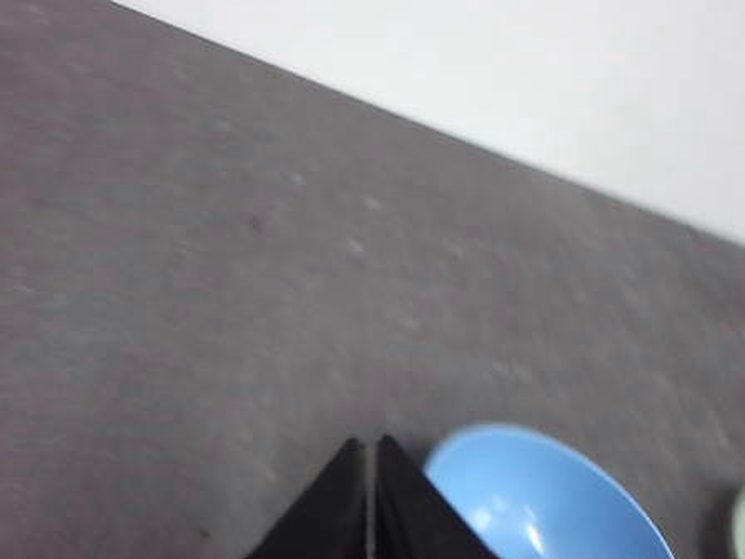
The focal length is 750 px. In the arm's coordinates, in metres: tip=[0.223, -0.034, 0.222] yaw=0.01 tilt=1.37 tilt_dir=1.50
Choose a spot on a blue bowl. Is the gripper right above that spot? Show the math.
Blue bowl: at (567, 544)
Spot straight below the gripper: below the image
Error right in the image ≈ 0.177 m
Error up in the image ≈ 0.160 m
Image right, in the arm's axes = (cos(yaw), sin(yaw)) = (cos(0.01), sin(0.01)) = (1.000, 0.010)
Image up, in the arm's axes = (-sin(yaw), cos(yaw)) = (-0.010, 1.000)
Move = error right × image right + error up × image up = 0.177 × (1.000, 0.010) + 0.160 × (-0.010, 1.000) = (0.175, 0.162) m
New position = tip + move = (0.223, -0.034) + (0.175, 0.162) = (0.398, 0.128) m
Length of the move = √(0.175² + 0.162²) = 0.238 m
Lined up (within 0.02 m)? 0.238 ≥ 0.02, so no
